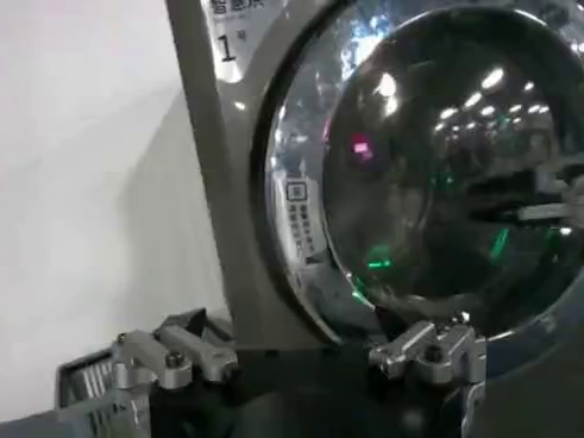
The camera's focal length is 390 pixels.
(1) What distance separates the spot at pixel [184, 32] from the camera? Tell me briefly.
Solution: Maybe 19.5 inches.
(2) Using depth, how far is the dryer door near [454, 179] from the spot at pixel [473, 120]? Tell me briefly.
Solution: Around 3.6 inches.
